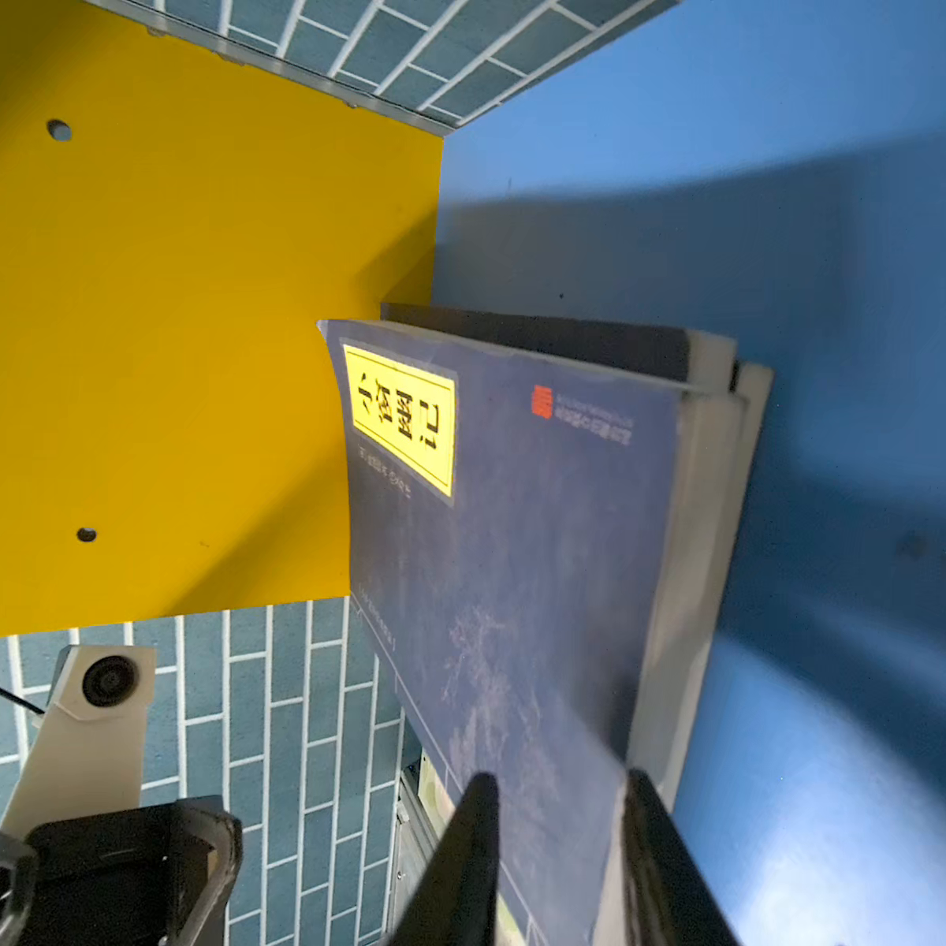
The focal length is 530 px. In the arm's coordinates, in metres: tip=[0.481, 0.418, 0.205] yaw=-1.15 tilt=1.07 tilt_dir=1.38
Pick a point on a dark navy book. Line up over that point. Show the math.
Dark navy book: pixel (513, 455)
Going straight down, the gripper lands at: (655, 757)
Offset right in the picture ~ -0.021 m
Offset up in the picture ~ 0.059 m
Picture right, in the arm's axes = (cos(yaw), sin(yaw)) = (cos(-1.15), sin(-1.15)) = (0.408, -0.913)
Picture up, in the arm's axes = (-sin(yaw), cos(yaw)) = (0.913, 0.408)
Move = offset right * picture right + offset up * picture up = -0.021 * (0.408, -0.913) + 0.059 * (0.913, 0.408) = (0.045, 0.043) m
Goal = tip + move = (0.481, 0.418) + (0.045, 0.043) = (0.526, 0.461) m
Length of the move = sqrt(0.045**2 + 0.043**2) = 0.062 m
Already lined up (within 0.02 m)? 0.062 >= 0.02, so no
